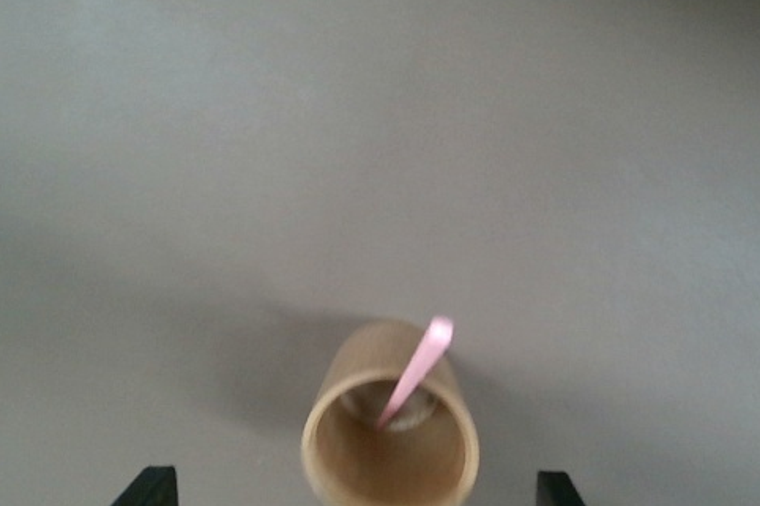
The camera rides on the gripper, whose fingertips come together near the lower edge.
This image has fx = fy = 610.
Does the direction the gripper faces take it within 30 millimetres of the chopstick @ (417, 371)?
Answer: yes
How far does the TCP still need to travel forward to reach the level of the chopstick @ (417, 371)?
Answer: 7.9 centimetres
